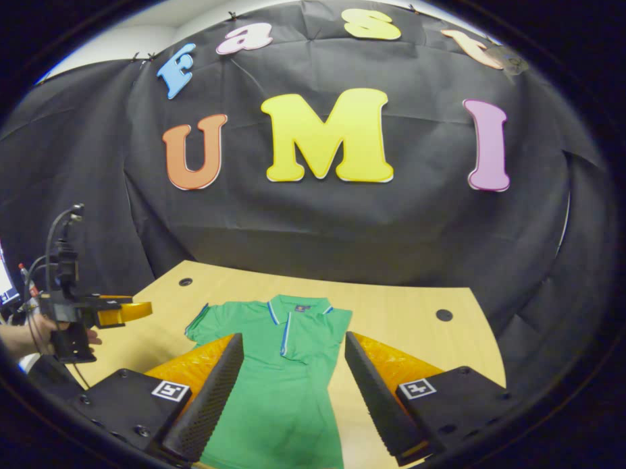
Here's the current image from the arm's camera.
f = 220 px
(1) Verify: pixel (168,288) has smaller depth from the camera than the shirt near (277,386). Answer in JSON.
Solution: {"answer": false}
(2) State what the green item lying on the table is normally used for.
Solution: Wearing on the upper body
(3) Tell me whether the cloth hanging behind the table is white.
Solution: No, the cloth behind the table is black.
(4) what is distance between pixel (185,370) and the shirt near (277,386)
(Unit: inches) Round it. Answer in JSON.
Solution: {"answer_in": 14}
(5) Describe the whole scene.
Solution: A green polo shirt with a striped collar lies on a light wooden table, with two black and orange gripper fingers in front of it. Behind the table hangs a black cloth decorated with large colorful letters. At the left, a hand is near another black and orange device.
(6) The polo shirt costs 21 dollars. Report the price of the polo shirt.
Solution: 21 dollars
